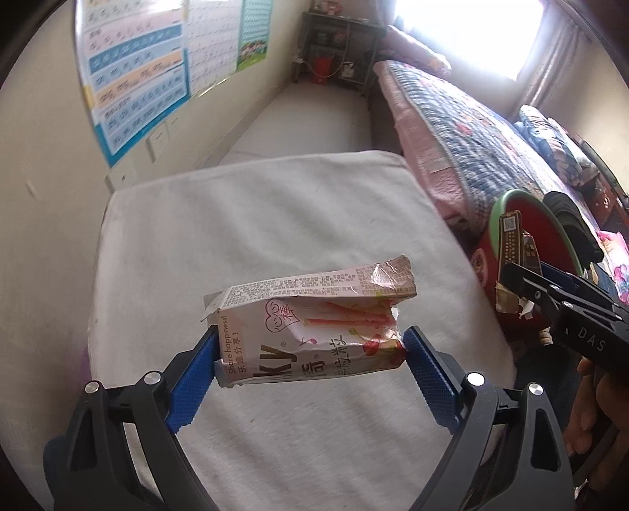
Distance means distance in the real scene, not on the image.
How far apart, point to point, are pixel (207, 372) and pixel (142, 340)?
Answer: About 0.176 metres apart.
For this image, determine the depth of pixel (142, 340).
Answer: Depth: 0.197 metres.
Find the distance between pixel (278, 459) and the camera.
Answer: The camera is 0.169 metres from pixel (278, 459).
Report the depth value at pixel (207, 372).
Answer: The camera is 0.089 metres from pixel (207, 372).
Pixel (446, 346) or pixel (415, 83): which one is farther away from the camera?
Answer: Probably pixel (415, 83).
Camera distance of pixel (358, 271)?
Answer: 0.114 metres.
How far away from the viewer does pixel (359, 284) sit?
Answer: Pixel (359, 284) sits about 0.108 metres away.
